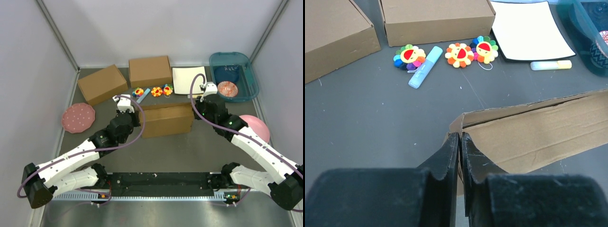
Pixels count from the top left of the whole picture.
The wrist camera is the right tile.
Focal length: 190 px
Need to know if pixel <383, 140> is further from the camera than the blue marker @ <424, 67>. no
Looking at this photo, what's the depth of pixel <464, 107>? About 39.9 cm from the camera.
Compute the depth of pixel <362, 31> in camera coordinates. About 35.7 cm.
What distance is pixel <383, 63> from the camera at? Roughly 40.7 cm from the viewpoint.
